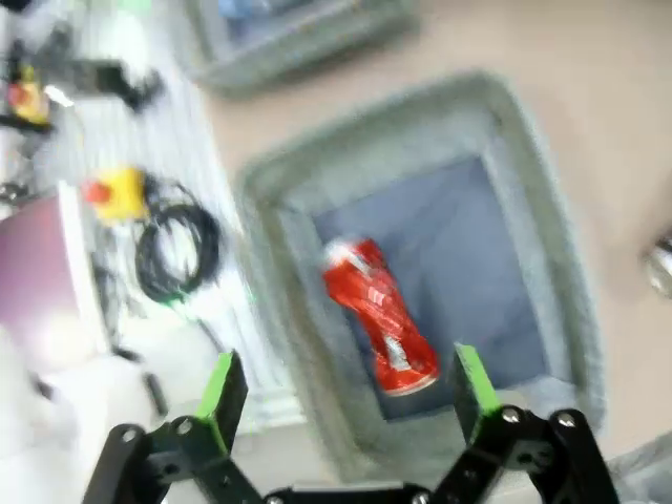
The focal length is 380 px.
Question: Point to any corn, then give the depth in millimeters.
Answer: No corn visible.

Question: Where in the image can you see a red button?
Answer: <97, 193>

